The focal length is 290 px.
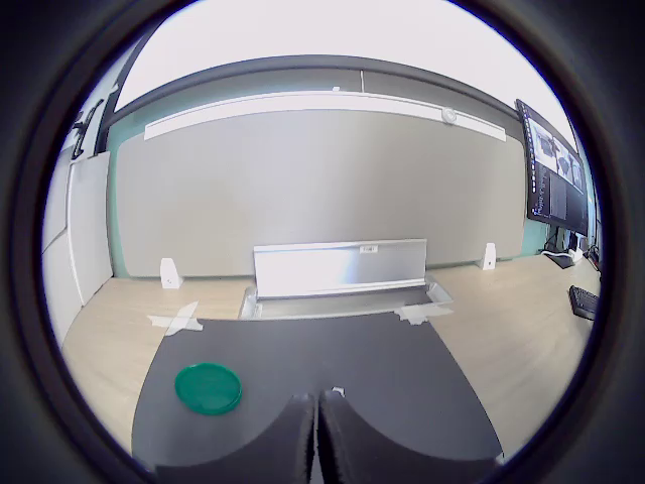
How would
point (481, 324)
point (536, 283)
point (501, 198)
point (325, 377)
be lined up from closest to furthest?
point (325, 377), point (481, 324), point (536, 283), point (501, 198)

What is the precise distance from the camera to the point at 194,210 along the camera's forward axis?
48.5cm

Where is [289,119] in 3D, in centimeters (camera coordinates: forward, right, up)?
(45.6, -6.3, 23.2)

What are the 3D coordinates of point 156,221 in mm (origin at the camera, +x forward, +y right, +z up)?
(482, -349, 60)

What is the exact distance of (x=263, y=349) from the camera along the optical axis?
34.8 centimetres

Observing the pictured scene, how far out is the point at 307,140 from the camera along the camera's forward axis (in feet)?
1.537

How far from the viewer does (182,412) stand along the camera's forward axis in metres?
0.210

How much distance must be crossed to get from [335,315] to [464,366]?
221mm

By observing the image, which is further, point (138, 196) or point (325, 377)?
point (138, 196)

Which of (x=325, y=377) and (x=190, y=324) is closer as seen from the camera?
(x=325, y=377)

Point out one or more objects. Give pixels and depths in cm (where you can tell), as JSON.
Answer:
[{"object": "terminal", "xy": [338, 391]}, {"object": "lid", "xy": [209, 389], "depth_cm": 25.7}]

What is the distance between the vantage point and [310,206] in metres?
0.501

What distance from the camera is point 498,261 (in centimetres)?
58.0

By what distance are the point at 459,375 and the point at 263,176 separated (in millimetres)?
441

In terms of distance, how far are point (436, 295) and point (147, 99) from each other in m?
0.768

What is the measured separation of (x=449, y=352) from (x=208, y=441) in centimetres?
31.5

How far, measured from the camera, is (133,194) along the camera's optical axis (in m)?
0.459

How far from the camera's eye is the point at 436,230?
53.0 cm
